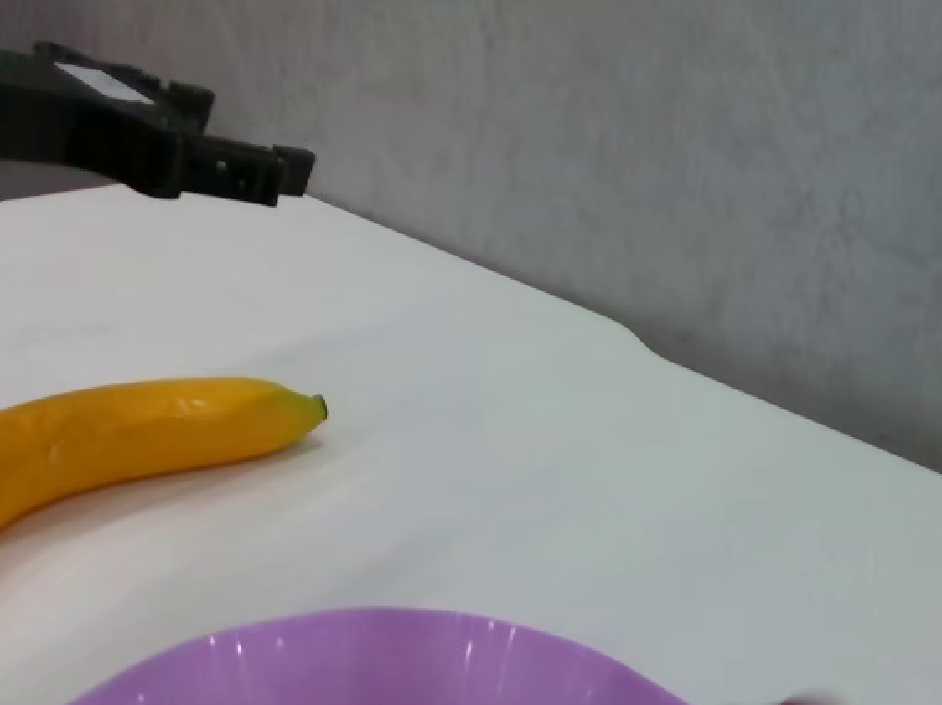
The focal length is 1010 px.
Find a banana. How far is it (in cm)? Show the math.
Pixel: (91, 439)
Edge pixels: (140, 383), (165, 473)
Size in the image = sqrt((165 - 140)^2 + (473 - 383)^2) = 93 px
Physical size ≈ 4.0 cm
Depth = focal length * physical size / size in the image = 1010 * 4.0 / 93 = 43.4 cm
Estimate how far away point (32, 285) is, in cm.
59.9
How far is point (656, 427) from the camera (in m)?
0.54
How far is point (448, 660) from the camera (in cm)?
33.5
